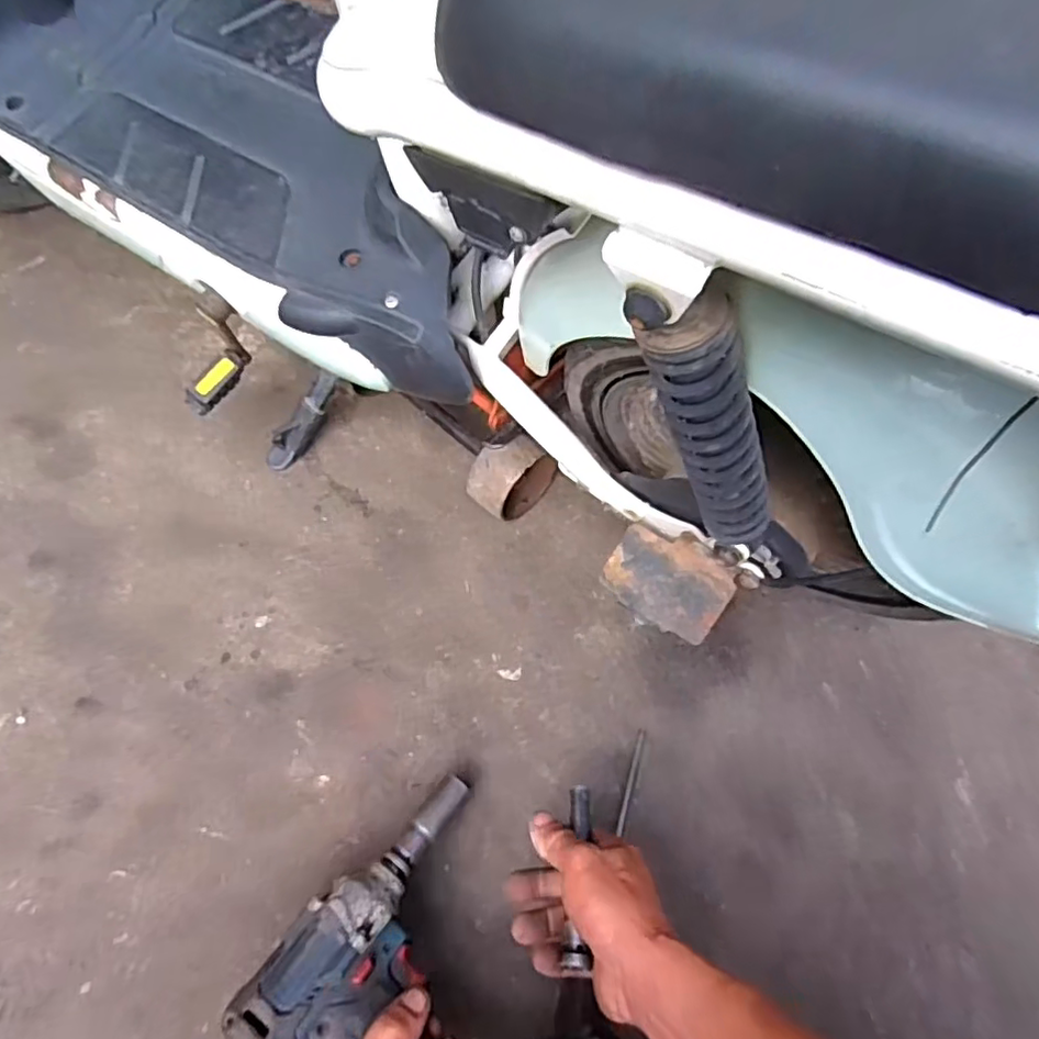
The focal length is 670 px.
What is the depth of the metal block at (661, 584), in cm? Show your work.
Edges: (615, 546), (722, 614)
True size ≈ 9.2 cm
Apparent size = √((722 − 615)² + (614 − 546)²) = 127 px
Distance = focal length × true size ÷ apparent size = 670 × 9.2 ÷ 127 = 48.5 cm
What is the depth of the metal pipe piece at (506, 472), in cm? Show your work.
Edges: (537, 445), (480, 506)
True size ≈ 8.7 cm
Apparent size = √((537 − 480)² + (506 − 445)²) = 83 px
Distance = focal length × true size ÷ apparent size = 670 × 8.7 ÷ 83 = 70.2 cm
